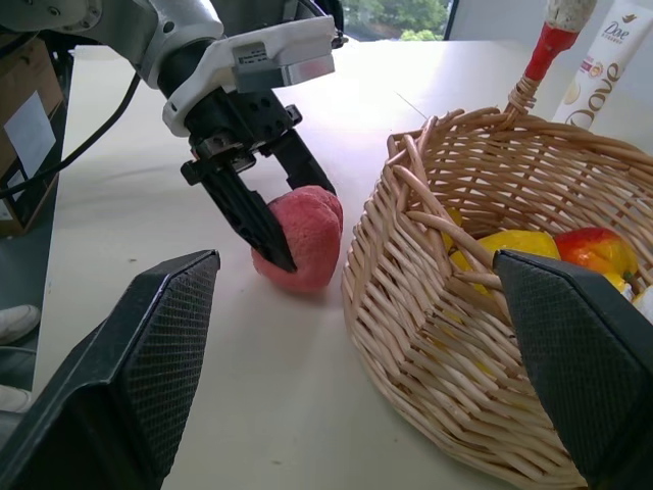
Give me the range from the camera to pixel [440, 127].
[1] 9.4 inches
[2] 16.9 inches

1

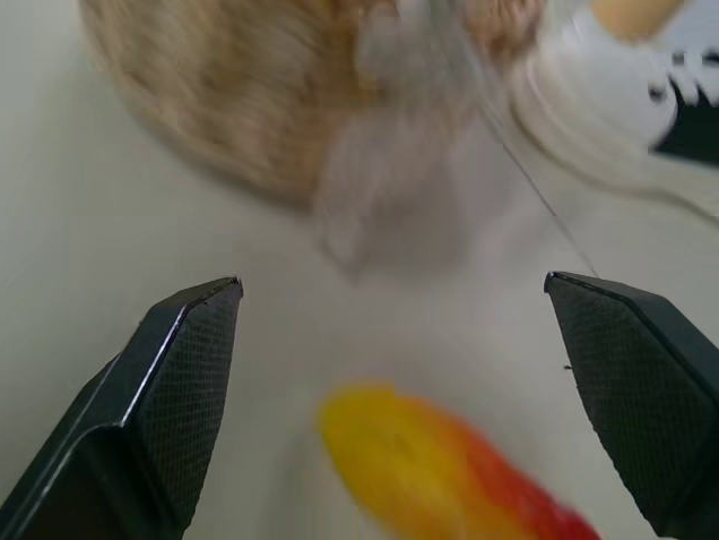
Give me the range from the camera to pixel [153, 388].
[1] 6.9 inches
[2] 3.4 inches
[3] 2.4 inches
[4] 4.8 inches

3

